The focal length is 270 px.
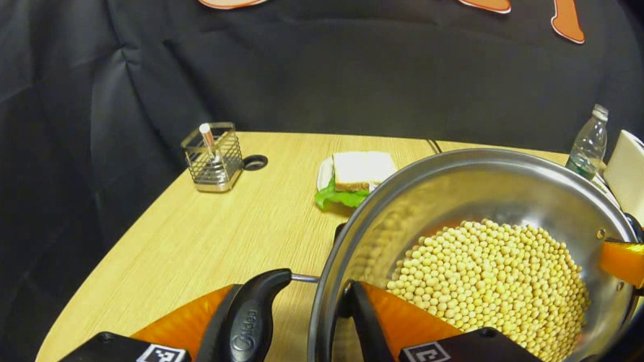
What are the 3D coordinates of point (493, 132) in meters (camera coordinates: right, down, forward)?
(0.452, -0.134, 0.559)

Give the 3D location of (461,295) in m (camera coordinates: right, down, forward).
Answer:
(0.110, 0.099, 0.160)

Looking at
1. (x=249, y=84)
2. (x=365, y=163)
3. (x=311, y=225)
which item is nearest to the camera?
(x=311, y=225)

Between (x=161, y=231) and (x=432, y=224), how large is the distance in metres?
0.370

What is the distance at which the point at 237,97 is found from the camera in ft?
2.054

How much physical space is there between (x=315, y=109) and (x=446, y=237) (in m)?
0.497

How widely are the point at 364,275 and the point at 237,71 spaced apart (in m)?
0.612

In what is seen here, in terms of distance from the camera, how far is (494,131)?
554 mm

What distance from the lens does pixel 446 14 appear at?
0.395 meters

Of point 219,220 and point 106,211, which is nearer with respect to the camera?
point 219,220

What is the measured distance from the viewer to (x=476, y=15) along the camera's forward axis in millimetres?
374

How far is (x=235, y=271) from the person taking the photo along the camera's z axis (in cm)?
29.2

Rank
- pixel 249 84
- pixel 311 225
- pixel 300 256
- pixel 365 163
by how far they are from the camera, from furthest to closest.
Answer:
pixel 249 84 → pixel 365 163 → pixel 311 225 → pixel 300 256

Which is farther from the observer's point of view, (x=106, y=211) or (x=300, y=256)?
(x=106, y=211)

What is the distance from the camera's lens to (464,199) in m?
0.209

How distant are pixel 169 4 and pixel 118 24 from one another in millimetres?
169

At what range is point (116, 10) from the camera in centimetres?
39.5

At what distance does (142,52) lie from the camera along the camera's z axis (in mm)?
506

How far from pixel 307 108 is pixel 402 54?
10.77 inches

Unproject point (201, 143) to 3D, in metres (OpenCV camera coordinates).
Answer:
(-0.201, -0.072, 0.397)

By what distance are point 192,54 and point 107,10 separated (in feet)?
1.149

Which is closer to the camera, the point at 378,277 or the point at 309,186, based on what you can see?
the point at 378,277

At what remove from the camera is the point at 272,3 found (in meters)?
0.442
